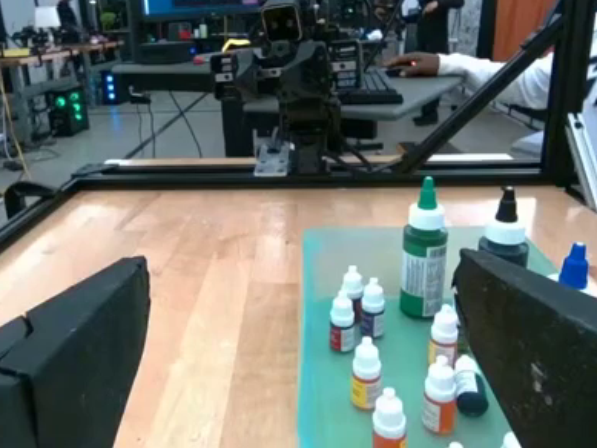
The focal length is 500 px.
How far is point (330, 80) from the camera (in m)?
0.568
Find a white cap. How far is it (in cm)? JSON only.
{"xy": [352, 287], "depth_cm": 39.9}
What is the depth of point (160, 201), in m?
0.732
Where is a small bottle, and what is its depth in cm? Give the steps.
Position in the image: (366, 365)
Endpoints: (366, 336), (366, 408)
Span in the image = 408 - 336 = 72 px
True span ≈ 4.7 cm
Distance from the camera = focal length · true span / span in the image = 500 · 4.7 / 72 = 32.6 cm
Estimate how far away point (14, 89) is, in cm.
422.6
